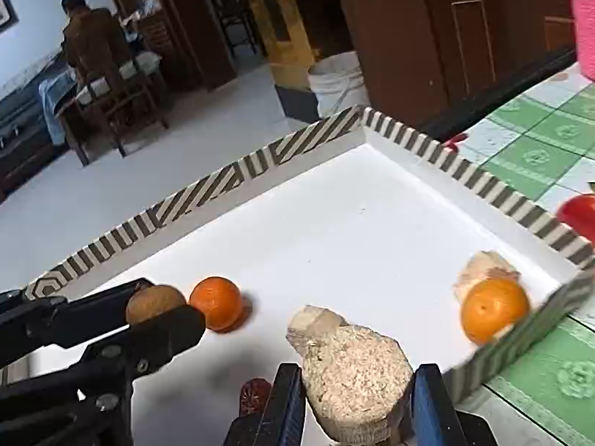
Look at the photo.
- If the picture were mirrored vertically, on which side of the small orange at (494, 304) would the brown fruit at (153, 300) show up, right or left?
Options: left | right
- left
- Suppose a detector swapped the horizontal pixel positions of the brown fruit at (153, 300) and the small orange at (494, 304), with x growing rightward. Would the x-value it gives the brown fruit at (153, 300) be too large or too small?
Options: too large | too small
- too large
